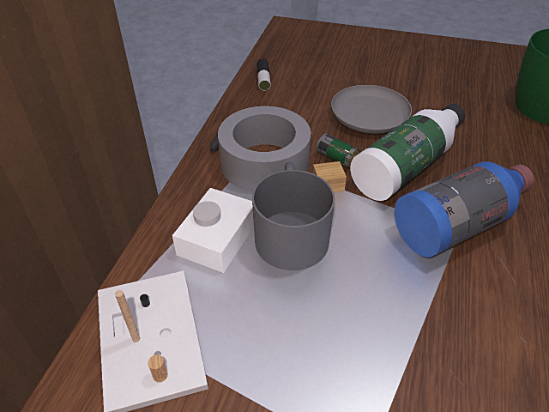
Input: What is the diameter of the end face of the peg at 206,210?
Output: 0.028 m
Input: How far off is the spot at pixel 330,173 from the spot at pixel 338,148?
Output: 0.050 m
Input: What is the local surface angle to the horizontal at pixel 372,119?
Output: 0°
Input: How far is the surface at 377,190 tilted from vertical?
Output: 0°
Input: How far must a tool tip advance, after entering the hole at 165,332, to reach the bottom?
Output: 0.004 m
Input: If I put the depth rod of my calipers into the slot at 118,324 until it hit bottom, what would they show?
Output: 0.006 m
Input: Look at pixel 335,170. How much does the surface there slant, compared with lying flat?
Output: 0°
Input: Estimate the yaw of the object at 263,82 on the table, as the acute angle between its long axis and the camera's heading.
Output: 4°
